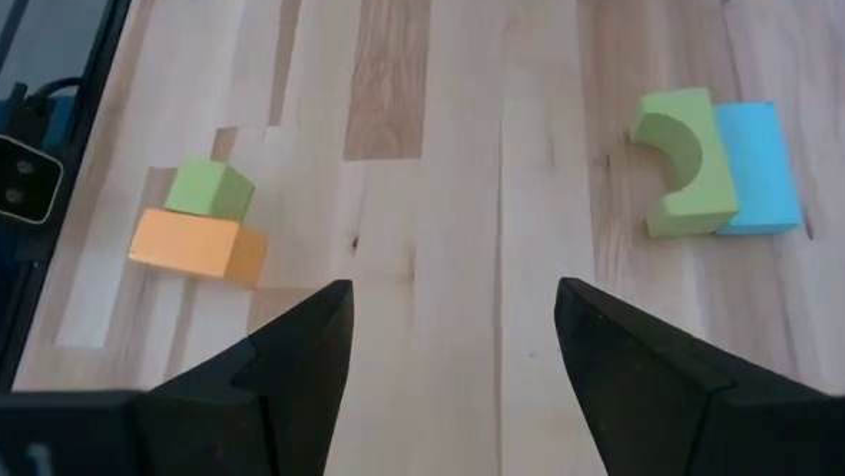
**Question:** How big is the sideways gap from the hand to the green block at (679,129), and which way?
**Answer:** Right: 0.111 m

**Question:** Along the gripper frame's vertical axis, how far is the green block at (679,129) from where the gripper points?
**Answer:** Up: 0.020 m

**Question:** Could you tell me how far to the left or right the orange bar is from the fingers?
**Answer:** Left: 0.119 m

**Question:** how far left-right is the light blue block at (768,215) relative to the hand
**Answer:** Right: 0.144 m

